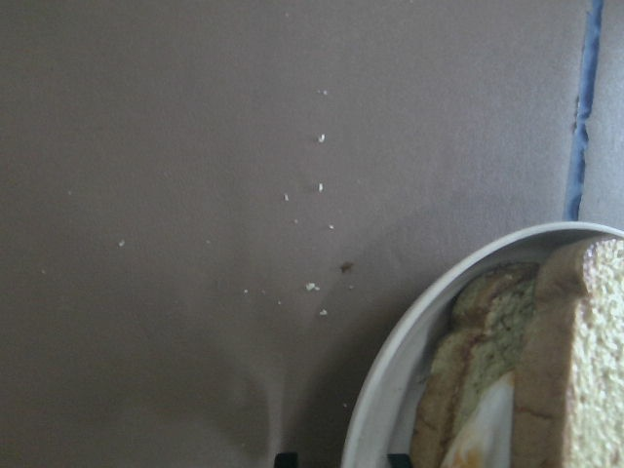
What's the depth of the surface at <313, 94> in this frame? 6.9 inches
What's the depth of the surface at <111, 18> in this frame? 6.0 inches
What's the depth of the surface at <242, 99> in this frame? 6.5 inches
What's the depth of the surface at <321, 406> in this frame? 6.8 inches
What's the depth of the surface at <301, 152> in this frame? 6.8 inches
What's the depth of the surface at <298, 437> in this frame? 6.6 inches
